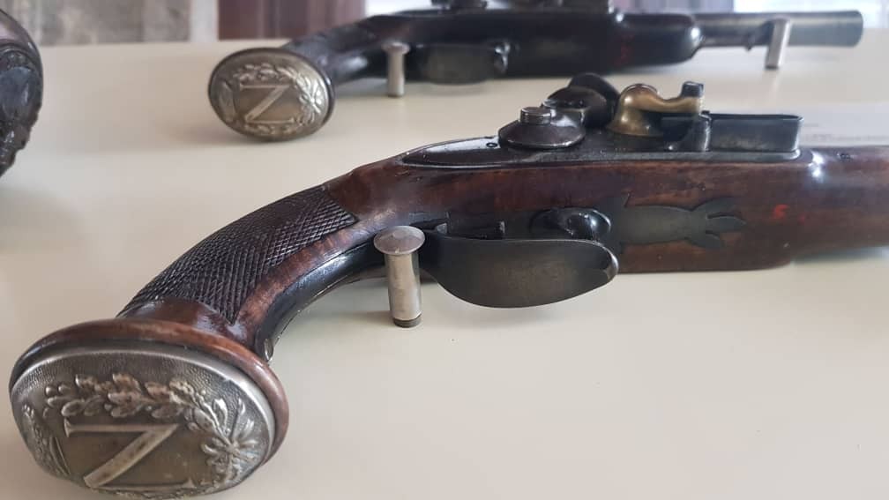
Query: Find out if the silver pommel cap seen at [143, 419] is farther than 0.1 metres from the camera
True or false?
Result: True.
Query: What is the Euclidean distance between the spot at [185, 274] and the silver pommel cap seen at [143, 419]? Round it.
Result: Approx. 0.04 metres.
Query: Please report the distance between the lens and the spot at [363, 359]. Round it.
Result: Approx. 0.28 metres.
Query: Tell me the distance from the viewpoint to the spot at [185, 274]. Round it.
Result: Approx. 0.25 metres.
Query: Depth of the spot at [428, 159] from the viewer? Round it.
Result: Approx. 0.29 metres.
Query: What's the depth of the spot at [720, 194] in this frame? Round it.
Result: Approx. 0.29 metres.
